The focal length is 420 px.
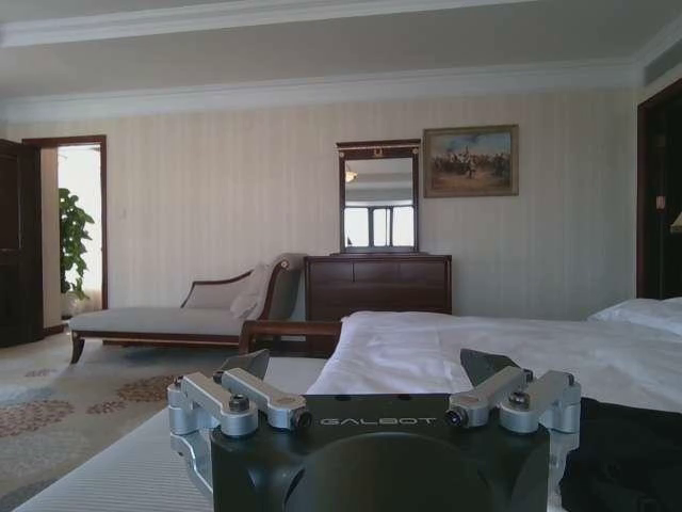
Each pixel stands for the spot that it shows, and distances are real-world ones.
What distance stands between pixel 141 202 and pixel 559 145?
3.82m

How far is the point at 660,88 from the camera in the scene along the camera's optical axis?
311.8cm

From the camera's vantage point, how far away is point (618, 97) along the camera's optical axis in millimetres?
3426

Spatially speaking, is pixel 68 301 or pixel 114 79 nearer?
pixel 114 79

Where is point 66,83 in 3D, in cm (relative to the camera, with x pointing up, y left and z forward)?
(162.2, 250.9, 379.7)

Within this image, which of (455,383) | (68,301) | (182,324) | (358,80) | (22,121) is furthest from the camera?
(68,301)

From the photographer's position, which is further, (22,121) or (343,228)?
(22,121)

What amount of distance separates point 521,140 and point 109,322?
146.04 inches

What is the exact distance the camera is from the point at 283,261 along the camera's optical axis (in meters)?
3.09

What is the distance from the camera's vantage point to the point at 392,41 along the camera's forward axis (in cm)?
310.1

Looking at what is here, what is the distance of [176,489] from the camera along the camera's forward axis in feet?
2.57

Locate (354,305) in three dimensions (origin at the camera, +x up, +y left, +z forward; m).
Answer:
(-0.341, -0.096, 3.276)

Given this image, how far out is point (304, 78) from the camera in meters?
3.73

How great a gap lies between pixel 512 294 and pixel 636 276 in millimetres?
963

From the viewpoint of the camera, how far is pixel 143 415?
228.4 cm

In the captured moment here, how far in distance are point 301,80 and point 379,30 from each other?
1.04 m

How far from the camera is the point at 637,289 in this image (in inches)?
132.07

